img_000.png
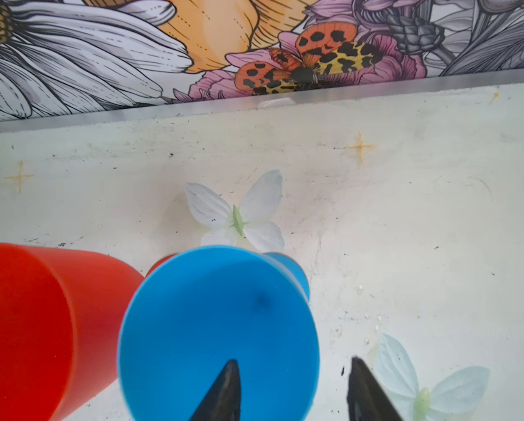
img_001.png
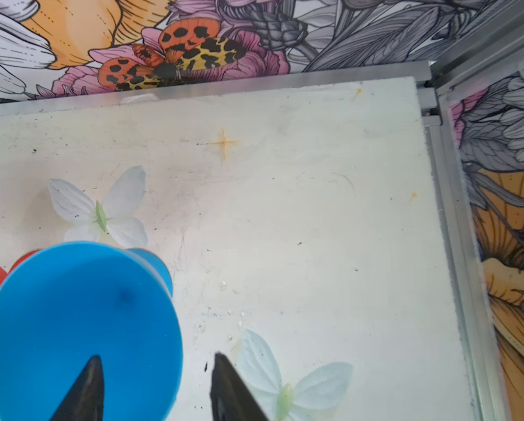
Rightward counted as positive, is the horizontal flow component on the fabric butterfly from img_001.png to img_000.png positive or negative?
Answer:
positive
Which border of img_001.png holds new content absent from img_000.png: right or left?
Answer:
right
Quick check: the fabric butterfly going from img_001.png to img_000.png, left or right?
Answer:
right
